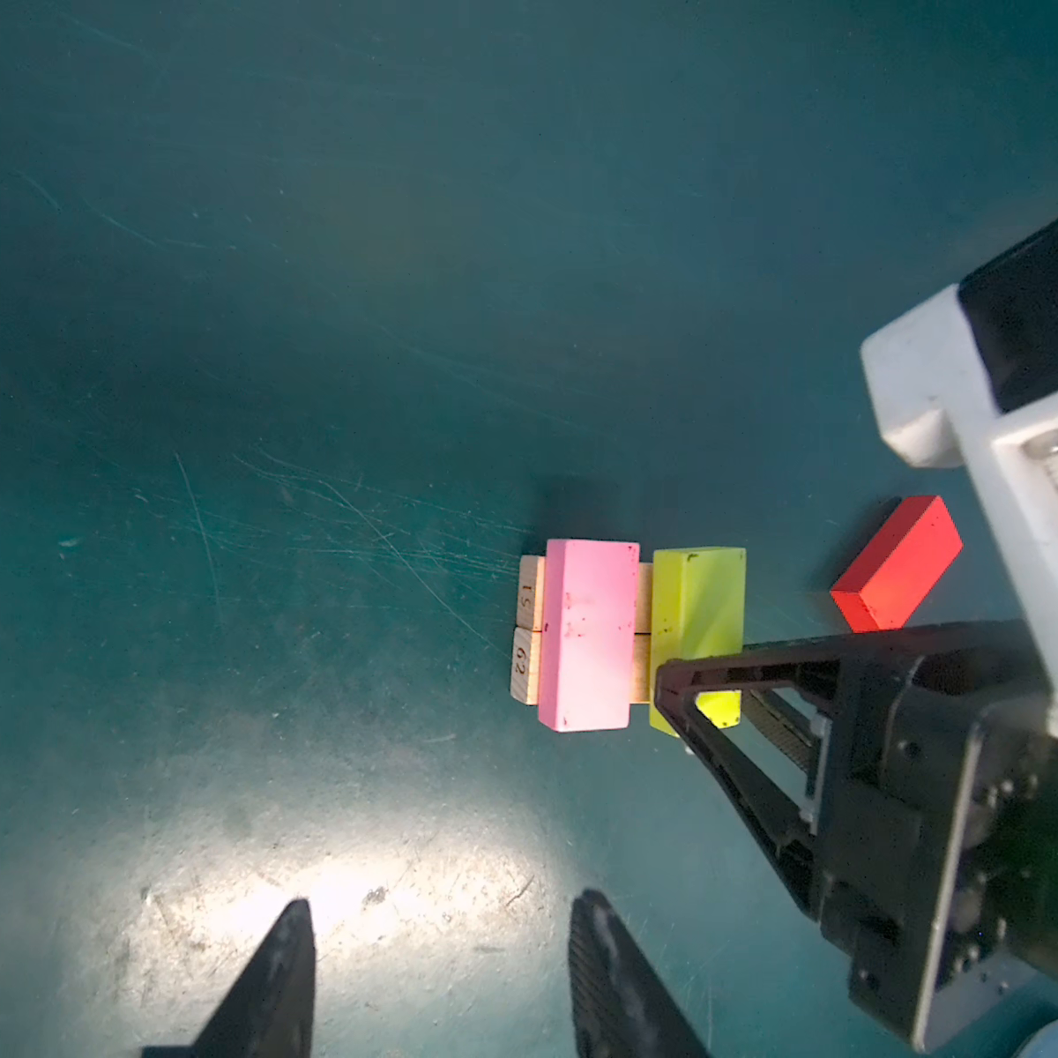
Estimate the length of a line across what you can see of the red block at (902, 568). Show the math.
Actual size: about 3.4 cm
Opposite edges: (869, 542), (929, 590)
Apparent size = sqrt((929 - 869)^2 + (590 - 542)^2) = 77 px
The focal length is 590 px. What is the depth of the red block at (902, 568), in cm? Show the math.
Depth = focal length * actual size / apparent size = 590 * 3.4 / 77 = 26.1 cm
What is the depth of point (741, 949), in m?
0.268
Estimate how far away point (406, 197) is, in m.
0.198
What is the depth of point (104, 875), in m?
0.185
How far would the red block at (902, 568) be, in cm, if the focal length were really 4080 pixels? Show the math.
Depth = focal length * actual size / apparent size = 4080 * 3.4 / 77 = 180.2 cm
